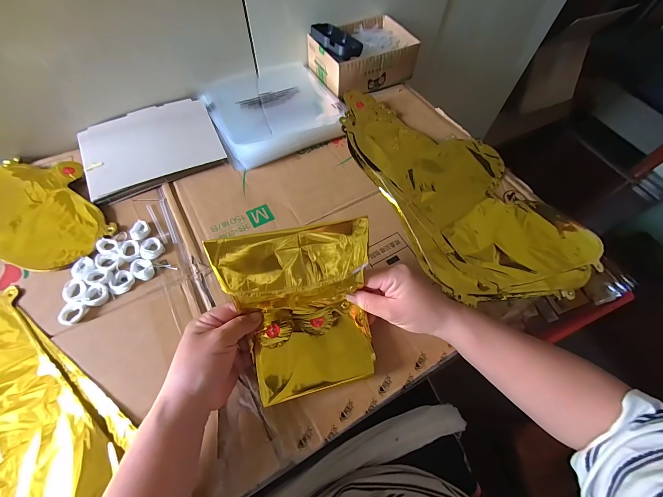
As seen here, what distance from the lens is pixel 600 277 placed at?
72.1 centimetres

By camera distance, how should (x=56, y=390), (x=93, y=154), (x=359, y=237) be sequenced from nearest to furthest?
(x=359, y=237), (x=56, y=390), (x=93, y=154)

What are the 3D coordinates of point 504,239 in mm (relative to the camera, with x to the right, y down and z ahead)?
(259, -14, 434)

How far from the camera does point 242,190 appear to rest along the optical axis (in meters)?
0.460

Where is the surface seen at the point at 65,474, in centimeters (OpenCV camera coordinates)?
(-25.7, 21.8, 28.0)

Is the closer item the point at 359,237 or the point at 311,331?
the point at 359,237

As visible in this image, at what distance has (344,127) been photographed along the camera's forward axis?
0.499m

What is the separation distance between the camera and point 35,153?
0.500 meters

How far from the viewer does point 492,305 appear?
1.264ft

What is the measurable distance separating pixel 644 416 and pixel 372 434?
0.331 meters

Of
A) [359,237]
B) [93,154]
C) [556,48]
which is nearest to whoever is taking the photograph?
[359,237]

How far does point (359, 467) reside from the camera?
43.5 centimetres

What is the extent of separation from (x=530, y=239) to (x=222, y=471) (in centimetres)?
49.3

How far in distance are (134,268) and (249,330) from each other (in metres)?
0.194

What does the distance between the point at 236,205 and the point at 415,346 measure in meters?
0.321

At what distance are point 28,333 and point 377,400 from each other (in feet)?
1.373

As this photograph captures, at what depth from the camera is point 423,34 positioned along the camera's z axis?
2.317ft

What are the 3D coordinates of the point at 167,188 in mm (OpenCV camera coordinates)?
(-260, -95, 461)

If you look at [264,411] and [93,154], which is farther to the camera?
[93,154]

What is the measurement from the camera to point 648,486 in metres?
0.217

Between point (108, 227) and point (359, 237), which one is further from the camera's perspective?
point (108, 227)

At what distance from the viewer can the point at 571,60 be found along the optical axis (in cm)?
121.5

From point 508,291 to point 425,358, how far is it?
0.495 feet
